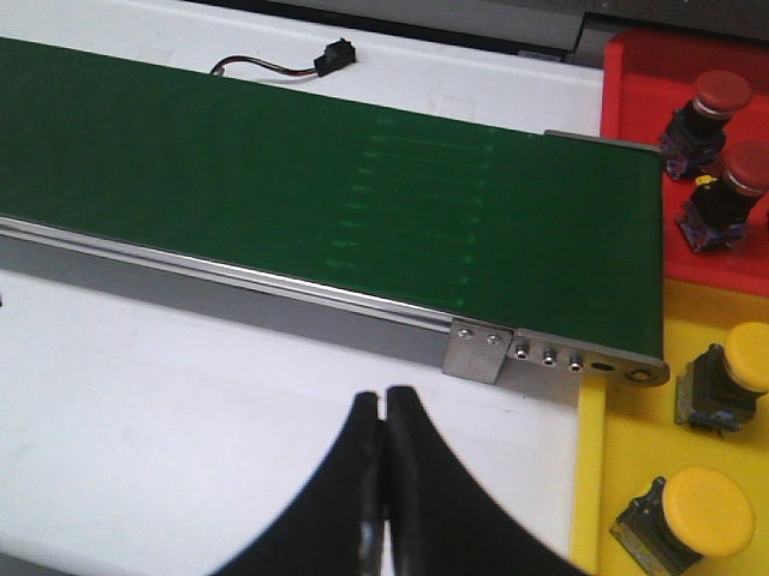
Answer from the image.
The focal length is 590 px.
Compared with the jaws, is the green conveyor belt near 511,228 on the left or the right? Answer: right
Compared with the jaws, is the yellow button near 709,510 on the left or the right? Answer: right
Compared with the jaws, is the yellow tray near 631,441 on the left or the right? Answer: right
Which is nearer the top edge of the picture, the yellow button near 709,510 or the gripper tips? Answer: the gripper tips
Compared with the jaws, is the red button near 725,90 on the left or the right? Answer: right
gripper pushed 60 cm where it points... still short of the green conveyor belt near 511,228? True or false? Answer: false
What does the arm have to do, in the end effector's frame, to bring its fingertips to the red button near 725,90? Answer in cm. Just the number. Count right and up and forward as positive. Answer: [22.7, 4.6, 32.5]
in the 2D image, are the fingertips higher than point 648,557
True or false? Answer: true
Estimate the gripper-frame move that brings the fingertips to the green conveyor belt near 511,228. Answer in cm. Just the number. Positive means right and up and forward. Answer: [7.2, -2.7, 24.0]
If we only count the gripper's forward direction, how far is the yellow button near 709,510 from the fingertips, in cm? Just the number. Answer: 10.9
